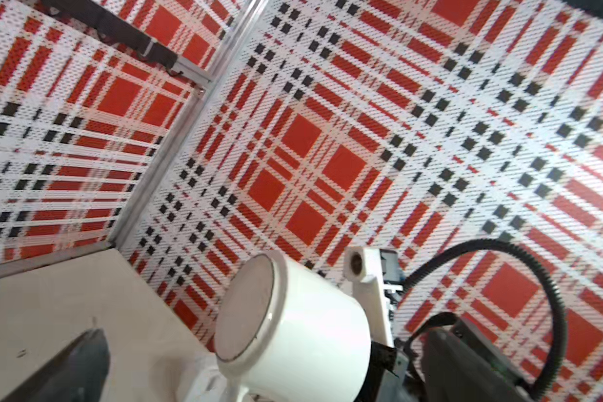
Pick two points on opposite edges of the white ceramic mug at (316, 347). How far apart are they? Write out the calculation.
Real size: about 10.0 cm
Edge pixels: (218, 363), (370, 339)
Apparent size = sqrt((370 - 218)^2 + (363 - 339)^2) = 154 px
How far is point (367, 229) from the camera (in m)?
0.685
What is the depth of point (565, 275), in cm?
57.4
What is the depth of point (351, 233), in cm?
69.4
